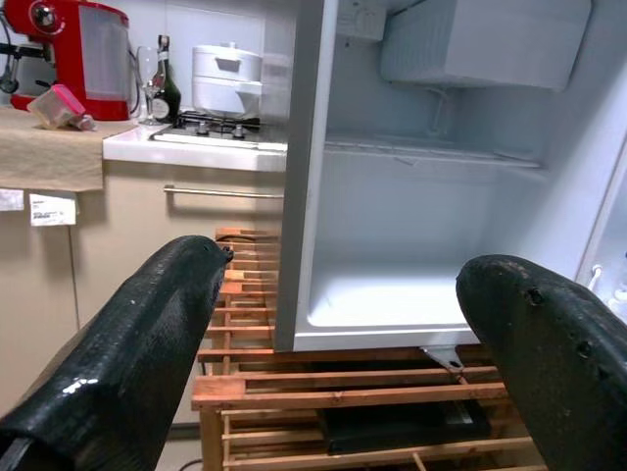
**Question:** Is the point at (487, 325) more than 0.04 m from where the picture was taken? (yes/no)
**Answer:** yes

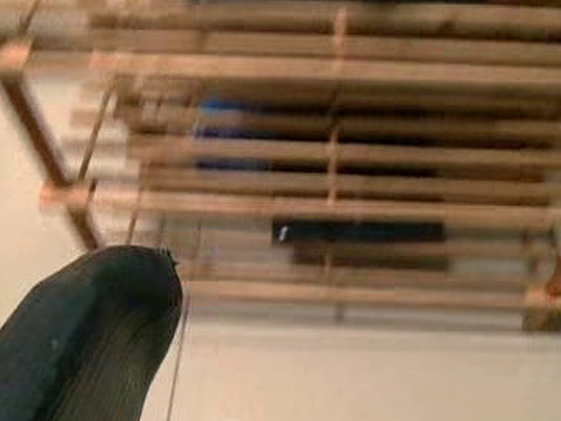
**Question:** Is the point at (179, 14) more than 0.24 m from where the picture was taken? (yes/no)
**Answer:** yes

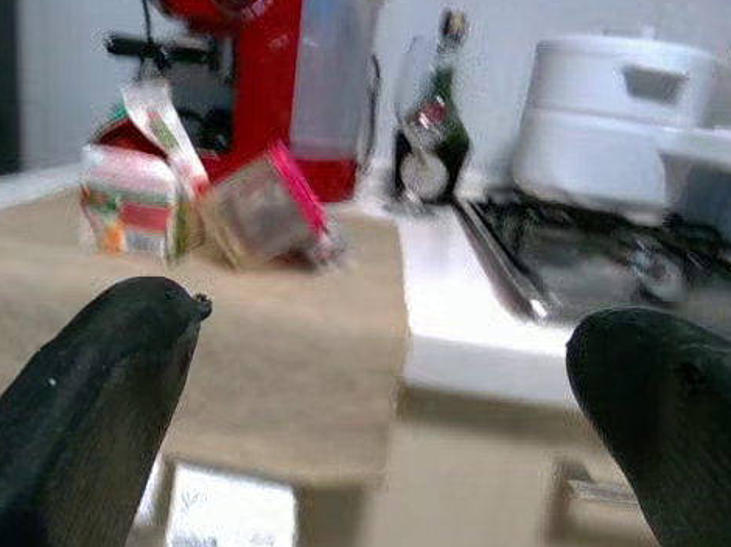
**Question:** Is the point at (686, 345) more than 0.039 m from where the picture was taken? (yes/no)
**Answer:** yes

